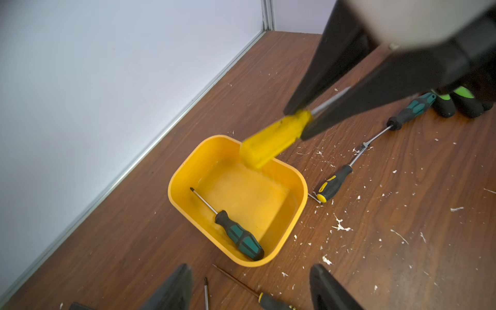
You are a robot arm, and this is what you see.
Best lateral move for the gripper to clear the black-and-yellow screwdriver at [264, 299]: left.
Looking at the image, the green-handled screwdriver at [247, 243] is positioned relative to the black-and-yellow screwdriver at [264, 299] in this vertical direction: up.
